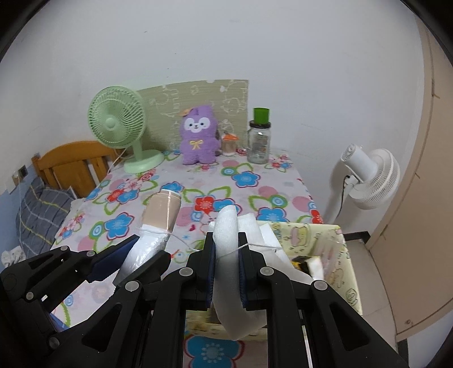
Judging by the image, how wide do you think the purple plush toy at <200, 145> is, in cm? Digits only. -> 12.3
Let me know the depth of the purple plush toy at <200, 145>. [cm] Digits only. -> 56.1
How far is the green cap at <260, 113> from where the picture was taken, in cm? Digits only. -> 48.9
